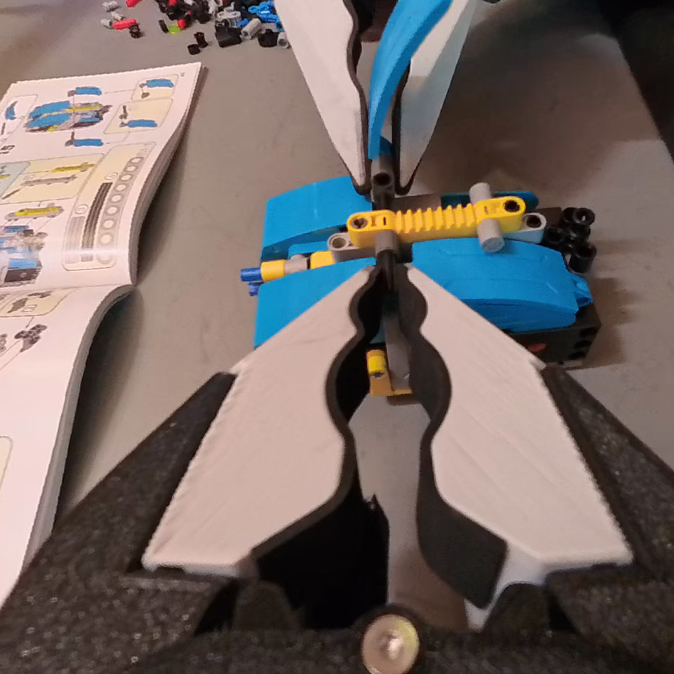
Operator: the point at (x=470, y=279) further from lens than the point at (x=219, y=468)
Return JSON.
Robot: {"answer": true}
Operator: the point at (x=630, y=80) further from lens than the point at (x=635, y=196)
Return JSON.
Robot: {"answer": true}
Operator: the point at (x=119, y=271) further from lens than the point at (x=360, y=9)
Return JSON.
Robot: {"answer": true}
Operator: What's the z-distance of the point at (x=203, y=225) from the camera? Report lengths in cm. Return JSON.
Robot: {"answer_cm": 26.3}
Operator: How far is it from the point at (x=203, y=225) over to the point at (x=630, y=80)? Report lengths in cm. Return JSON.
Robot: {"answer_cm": 25.6}
